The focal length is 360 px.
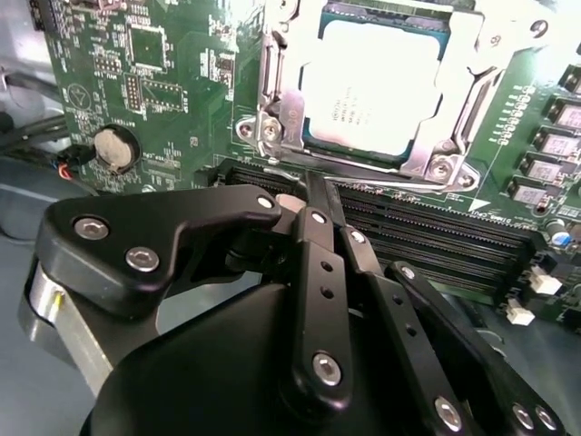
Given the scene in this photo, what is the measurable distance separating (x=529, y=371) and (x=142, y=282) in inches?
6.55

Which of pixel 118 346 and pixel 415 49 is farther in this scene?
pixel 415 49

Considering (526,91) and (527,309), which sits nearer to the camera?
(526,91)

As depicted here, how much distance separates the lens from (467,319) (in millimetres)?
176

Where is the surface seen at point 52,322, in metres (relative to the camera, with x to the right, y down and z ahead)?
(-0.051, 0.023, 0.076)

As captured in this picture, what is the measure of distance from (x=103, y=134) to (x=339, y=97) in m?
0.115

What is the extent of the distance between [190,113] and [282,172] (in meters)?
0.049

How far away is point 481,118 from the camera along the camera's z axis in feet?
0.420

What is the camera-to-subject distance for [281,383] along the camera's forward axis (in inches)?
2.54

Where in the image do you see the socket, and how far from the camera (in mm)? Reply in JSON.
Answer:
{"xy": [273, 101], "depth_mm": 142}

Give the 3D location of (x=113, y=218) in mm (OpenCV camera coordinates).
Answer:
(-39, 1, 79)

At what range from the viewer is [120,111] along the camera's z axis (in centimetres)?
17.0

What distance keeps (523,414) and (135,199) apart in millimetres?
102

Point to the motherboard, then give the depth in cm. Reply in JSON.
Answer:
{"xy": [173, 64], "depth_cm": 15.0}

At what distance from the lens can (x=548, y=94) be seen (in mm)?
122

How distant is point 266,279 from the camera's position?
11.4 centimetres

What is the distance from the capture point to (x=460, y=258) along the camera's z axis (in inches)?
6.50

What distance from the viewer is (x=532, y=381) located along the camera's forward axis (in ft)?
0.491

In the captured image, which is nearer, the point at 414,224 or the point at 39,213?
the point at 414,224
